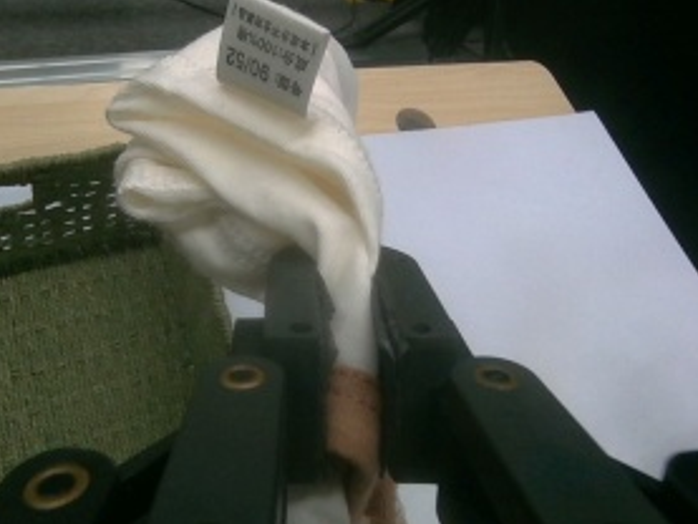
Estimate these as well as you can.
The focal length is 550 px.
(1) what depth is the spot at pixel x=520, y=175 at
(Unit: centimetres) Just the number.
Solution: 60.5
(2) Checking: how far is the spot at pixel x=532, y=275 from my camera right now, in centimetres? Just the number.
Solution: 54.9
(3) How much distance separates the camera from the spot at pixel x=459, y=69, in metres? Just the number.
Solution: 0.682
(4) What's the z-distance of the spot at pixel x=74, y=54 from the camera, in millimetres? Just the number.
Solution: 1260
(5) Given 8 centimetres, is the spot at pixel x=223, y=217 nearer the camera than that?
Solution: No.
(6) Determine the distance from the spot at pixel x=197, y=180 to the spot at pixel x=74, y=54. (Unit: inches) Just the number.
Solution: 55.7
